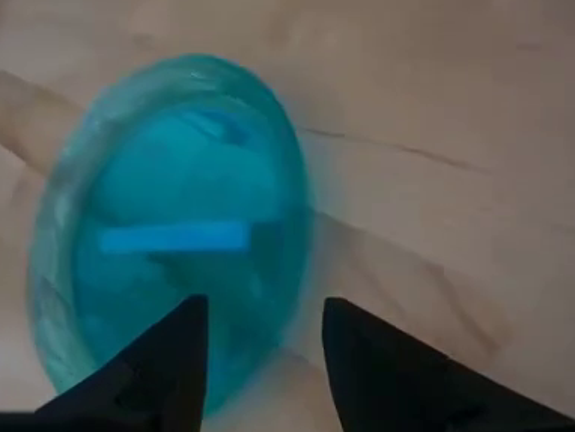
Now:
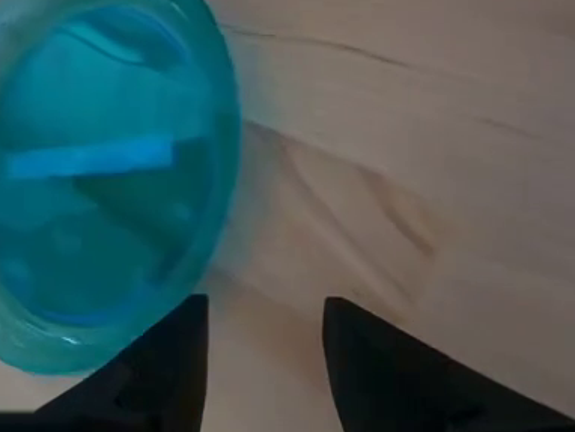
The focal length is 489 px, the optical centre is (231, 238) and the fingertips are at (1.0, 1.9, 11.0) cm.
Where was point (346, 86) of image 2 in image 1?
[410, 185]
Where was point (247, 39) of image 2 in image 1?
[320, 140]
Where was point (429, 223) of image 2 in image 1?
[494, 322]
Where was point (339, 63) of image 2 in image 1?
[403, 164]
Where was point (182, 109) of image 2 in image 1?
[259, 198]
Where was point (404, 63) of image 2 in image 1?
[465, 166]
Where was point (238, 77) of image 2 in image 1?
[310, 173]
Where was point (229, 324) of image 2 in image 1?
[287, 399]
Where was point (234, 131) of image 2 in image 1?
[305, 220]
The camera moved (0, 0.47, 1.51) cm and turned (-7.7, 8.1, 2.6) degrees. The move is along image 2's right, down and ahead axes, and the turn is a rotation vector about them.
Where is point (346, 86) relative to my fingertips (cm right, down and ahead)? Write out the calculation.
Match in image 1: (410, 185)
Lens distortion: small
Corrected for the turn = (410, 185) rotated by (7.7, -8.1, -2.6) degrees = (334, 114)
Parallax in y = 114 - 86 = 28 px
Pixels from centre = 114 - 238 = -124 px
Depth = (focal length * move down - pixels from centre * move ahead) / parallax = (489 * 0.47 - (-124) * 1.51) / 28 = (229.83 - (-187.24)) / 28 = 417.07 / 28 = 14.9 cm
Right of the camera = (x - centre x) * depth / focal length = (346 - 231) * 14.9 / 489 = 3.5 cm
Down from the camera = (y - centre y) * depth / focal length = (86 - 238) * 14.9 / 489 = -4.6 cm
Offset = (right, down, depth) - fingertips = (3.5, -4.6, 14.9) - (1.0, 1.9, 11.0) = (2.5, -6.5, 3.9) cm
Between the fingers? no
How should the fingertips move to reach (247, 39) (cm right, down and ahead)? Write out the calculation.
Match in image 1: (320, 140)
Lens distortion: small
Corrected for the turn = (320, 140) rotated by (7.7, -8.1, -2.6) degrees = (246, 69)
Parallax in y = 69 - 39 = 30 px
Pixels from centre = 69 - 238 = -169 px
Depth = (focal length * move down - pixels from centre * move ahead) / parallax = (489 * 0.47 - (-169) * 1.51) / 30 = (229.83 - (-255.19)) / 30 = 485.02 / 30 = 16.2 cm
Right of the camera = (x - centre x) * depth / focal length = (247 - 231) * 16.2 / 489 = 0.5 cm
Down from the camera = (y - centre y) * depth / focal length = (39 - 238) * 16.2 / 489 = -6.6 cm
Offset = (right, down, depth) - fingertips = (0.5, -6.6, 16.2) - (1.0, 1.9, 11.0) = (-0.5, -8.5, 5.2) cm
Between the fingers? no
